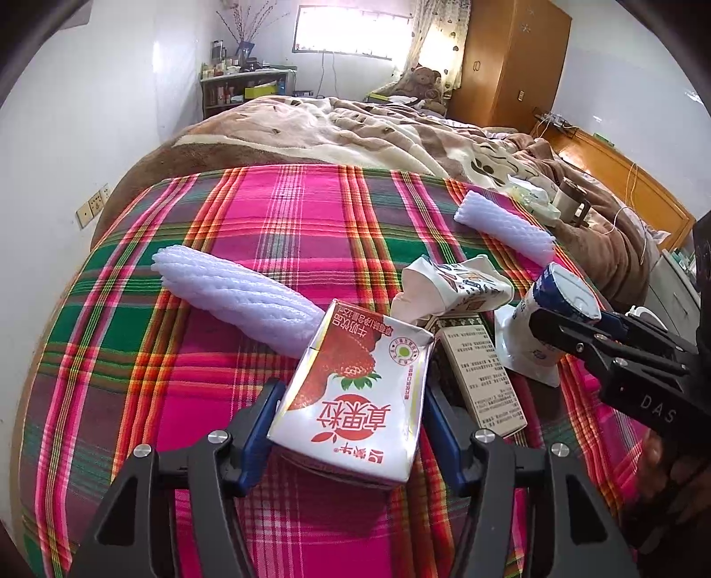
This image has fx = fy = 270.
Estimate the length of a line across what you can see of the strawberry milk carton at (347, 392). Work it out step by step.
True size ≈ 5.0 cm
Edges: (294, 375), (420, 417)
Size in the image = √((420 - 294)² + (417 - 375)²) = 133 px
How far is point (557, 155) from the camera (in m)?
1.224
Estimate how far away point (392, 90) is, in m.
1.730
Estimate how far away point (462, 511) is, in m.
0.099
